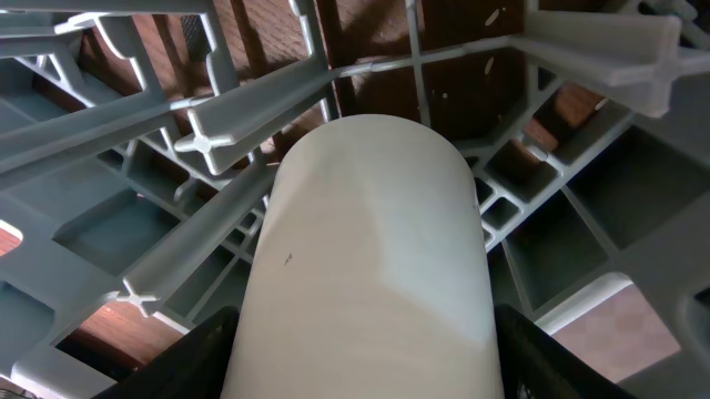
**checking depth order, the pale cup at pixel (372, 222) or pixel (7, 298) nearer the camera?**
The pale cup at pixel (372, 222)

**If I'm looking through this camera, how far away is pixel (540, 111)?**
About 13.8 cm

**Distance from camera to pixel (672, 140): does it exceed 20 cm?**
No

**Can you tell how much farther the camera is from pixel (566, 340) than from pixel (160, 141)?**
About 2.7 cm

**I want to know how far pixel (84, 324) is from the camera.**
About 26.8 cm

